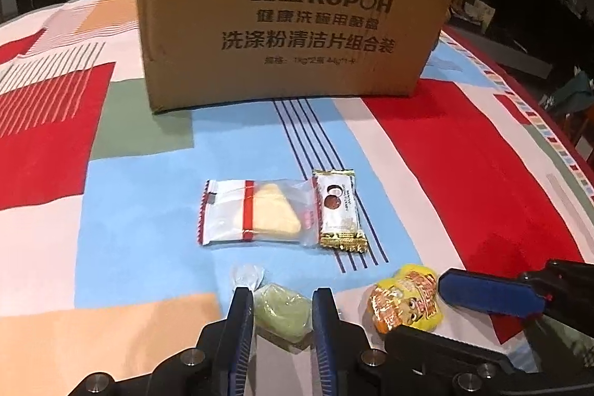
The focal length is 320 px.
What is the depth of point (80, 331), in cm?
12.1
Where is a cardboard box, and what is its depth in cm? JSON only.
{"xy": [286, 3], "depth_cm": 16.9}
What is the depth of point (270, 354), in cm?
13.1
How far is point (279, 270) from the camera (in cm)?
15.6
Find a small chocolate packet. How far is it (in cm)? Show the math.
Pixel: (339, 210)
Edge pixels: (317, 214), (357, 209)
Size in pixels = sqrt((357 - 317)**2 + (214 - 209)**2) = 40 px
Real size ~ 2.2 cm
Depth = focal length * real size / size in pixels = 320 * 2.2 / 40 = 17.6 cm
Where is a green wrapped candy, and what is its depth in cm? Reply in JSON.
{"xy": [284, 317], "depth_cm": 12.5}
